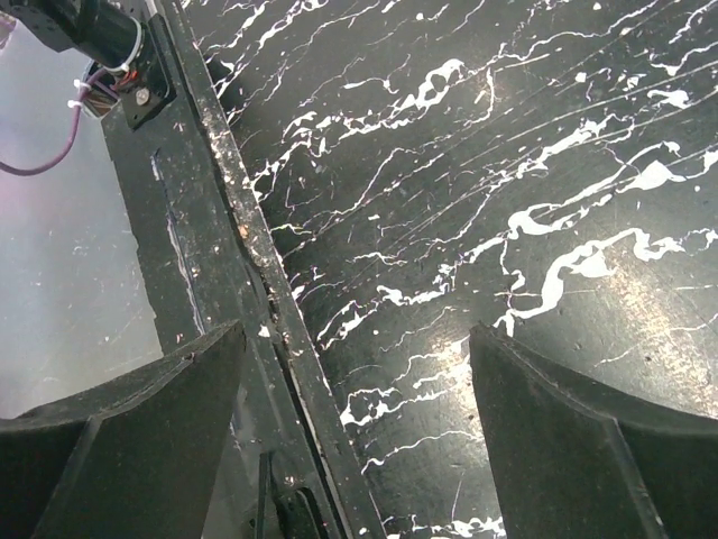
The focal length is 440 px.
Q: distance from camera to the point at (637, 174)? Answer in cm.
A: Depth: 26.0 cm.
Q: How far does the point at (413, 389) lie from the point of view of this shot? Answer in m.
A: Looks like 0.303 m.
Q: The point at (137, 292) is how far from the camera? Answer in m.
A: 0.447 m from the camera.
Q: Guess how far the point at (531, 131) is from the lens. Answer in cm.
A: Around 29.2 cm.
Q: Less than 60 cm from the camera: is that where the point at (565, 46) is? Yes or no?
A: Yes.
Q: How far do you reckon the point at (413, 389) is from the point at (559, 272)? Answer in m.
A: 0.122 m
